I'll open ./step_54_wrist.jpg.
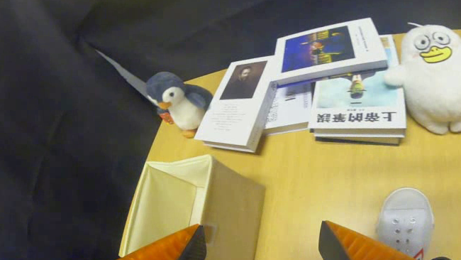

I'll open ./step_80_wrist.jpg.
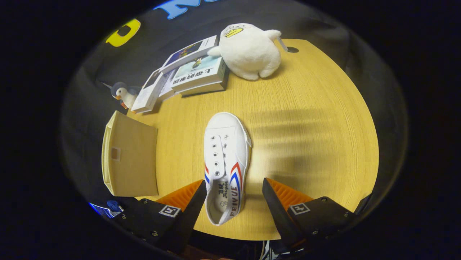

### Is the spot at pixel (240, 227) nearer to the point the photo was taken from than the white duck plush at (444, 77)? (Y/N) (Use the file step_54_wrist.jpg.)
N

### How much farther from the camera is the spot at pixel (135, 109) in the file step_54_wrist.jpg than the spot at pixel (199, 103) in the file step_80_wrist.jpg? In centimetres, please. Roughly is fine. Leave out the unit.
94

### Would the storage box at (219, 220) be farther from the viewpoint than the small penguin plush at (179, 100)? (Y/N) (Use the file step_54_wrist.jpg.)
N

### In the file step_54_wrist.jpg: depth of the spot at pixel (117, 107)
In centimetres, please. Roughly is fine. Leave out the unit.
118

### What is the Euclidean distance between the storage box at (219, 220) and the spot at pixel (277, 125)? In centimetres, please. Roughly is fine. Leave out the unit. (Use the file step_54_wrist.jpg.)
27

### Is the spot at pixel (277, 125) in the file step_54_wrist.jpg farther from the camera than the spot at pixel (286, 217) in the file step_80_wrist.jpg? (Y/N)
Y

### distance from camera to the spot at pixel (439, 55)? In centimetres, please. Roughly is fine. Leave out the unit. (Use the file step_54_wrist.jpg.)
22

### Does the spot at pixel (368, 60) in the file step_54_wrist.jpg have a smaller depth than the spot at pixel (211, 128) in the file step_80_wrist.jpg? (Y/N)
N

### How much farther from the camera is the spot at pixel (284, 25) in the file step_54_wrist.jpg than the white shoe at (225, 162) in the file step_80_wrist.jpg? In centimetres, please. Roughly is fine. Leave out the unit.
44

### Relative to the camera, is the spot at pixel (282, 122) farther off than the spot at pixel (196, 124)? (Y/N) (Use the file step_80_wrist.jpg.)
N

